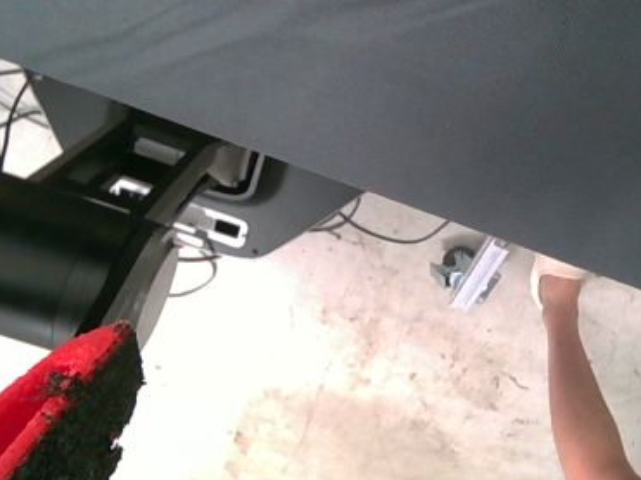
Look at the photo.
### Estimate the distance between the camera and point x=353, y=332.
179 cm

### I'm wondering how far point x=353, y=332 is from point x=228, y=228.
78 cm

### Compute the norm of the vector from point x=524, y=351 to point x=482, y=373.
15 cm

### Along the viewing direction, how far away is point x=327, y=311?
176 cm

### Estimate the distance between the camera and point x=289, y=448.
223 cm

### Estimate the distance between the camera and point x=524, y=351.
171 cm

### Could you estimate how far point x=216, y=94 is from the camera?
24 cm

